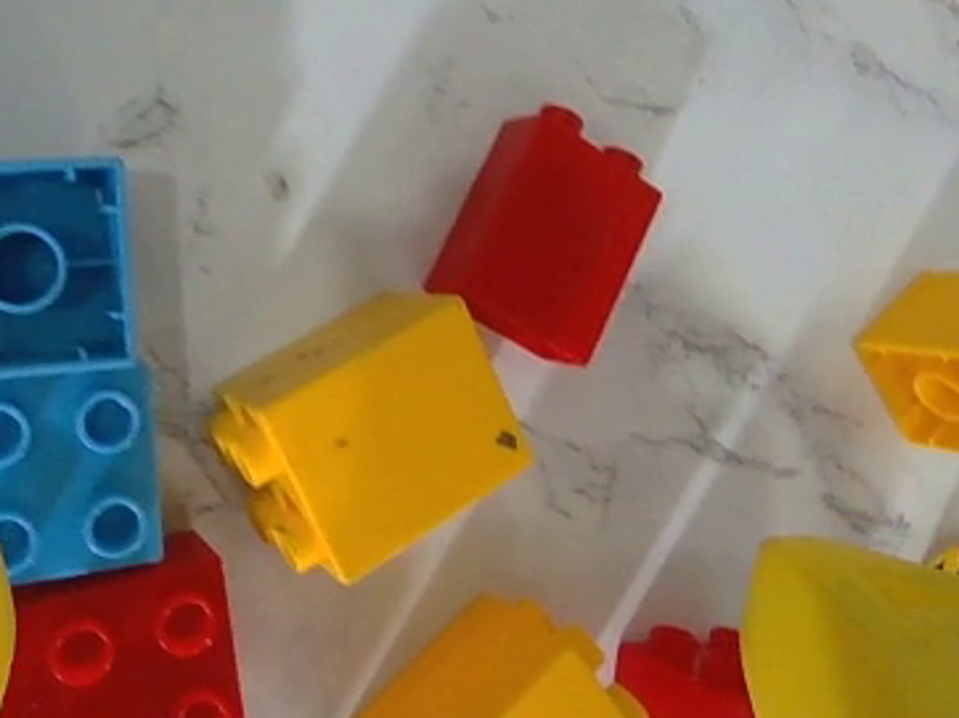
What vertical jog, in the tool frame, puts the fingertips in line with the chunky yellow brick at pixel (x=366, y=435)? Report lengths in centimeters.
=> You'd move 3 centimeters down.
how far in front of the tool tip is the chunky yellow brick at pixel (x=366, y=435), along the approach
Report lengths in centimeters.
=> Roughly 6 centimeters.
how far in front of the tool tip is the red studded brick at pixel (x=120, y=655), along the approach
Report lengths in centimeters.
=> Roughly 4 centimeters.
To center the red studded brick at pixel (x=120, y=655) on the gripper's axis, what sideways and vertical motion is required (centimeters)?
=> Go 4 centimeters to the left and 6 centimeters down.
